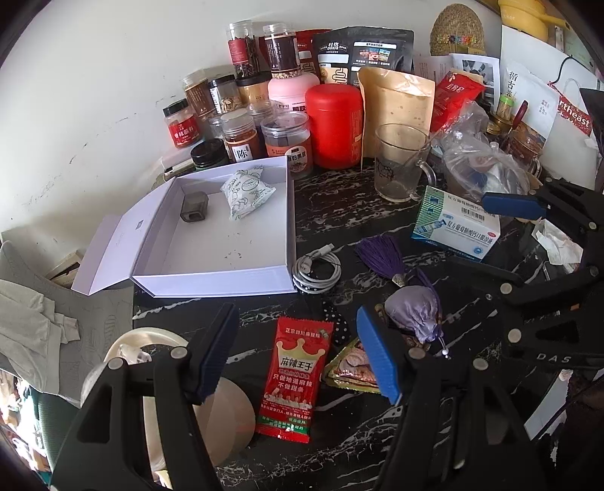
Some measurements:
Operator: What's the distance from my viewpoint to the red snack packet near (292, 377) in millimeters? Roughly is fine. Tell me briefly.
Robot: The camera is 238 millimeters from the red snack packet near (292, 377).
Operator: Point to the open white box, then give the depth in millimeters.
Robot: (214, 281), 300 millimeters
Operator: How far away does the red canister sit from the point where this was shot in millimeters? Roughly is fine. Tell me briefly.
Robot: The camera is 399 millimeters from the red canister.
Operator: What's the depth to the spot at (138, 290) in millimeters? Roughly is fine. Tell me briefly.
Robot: Somewhere near 359 millimeters.
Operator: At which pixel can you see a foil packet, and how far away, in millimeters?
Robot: (348, 368), 220 millimeters
